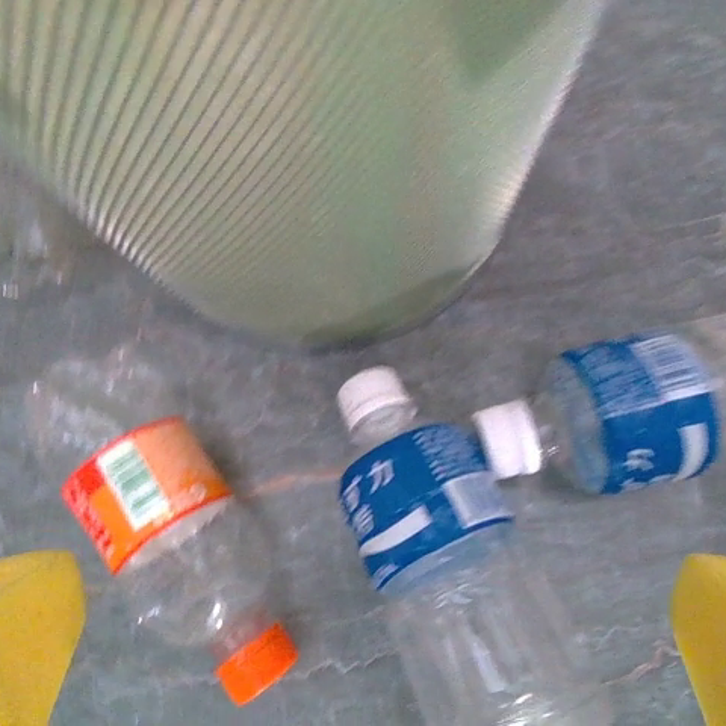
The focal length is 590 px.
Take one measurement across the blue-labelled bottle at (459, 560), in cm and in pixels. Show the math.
Real size ≈ 5.5 cm
Endpoints: (386, 598), (514, 532)
Size in the image = sqrt((514 - 386)^2 + (598 - 532)^2) = 144 px
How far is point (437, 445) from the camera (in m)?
0.232
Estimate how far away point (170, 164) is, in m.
0.139
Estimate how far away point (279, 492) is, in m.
0.282
